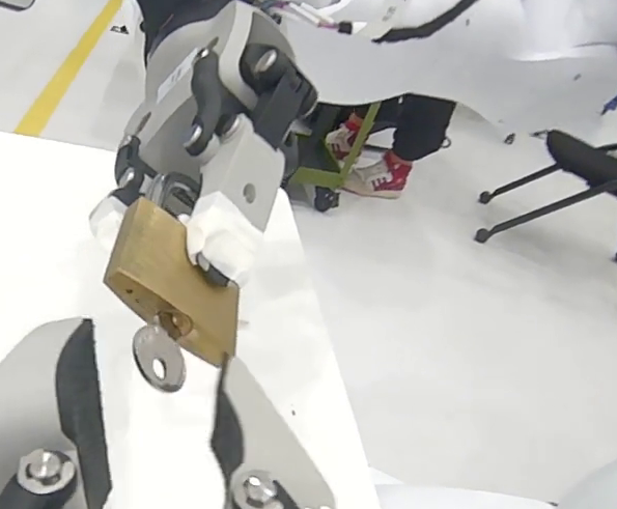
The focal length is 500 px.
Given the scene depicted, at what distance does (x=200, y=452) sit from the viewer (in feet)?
1.037

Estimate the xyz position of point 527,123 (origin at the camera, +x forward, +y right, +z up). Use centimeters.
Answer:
(51.7, 18.4, 10.8)

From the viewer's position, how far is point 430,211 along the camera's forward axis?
240.0 cm

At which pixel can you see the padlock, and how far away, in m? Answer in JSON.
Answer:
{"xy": [165, 279], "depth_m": 0.132}

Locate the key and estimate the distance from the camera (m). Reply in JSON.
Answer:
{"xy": [161, 363], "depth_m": 0.119}

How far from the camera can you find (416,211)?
2.352m

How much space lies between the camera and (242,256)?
151 mm

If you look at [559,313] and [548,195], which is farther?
[548,195]

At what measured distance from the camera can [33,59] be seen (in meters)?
2.426

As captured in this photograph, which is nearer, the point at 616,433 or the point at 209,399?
the point at 209,399

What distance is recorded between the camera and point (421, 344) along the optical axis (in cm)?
160.6

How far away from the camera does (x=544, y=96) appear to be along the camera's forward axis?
489mm

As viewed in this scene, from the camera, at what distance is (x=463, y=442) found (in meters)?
1.342

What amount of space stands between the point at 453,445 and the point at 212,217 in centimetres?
133.0

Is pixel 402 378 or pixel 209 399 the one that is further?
pixel 402 378

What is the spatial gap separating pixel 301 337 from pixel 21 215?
296 mm

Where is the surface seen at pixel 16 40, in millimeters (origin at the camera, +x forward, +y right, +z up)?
(2554, -1499, 1151)

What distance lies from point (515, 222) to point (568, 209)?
857mm

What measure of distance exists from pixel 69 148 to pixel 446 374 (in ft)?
4.139
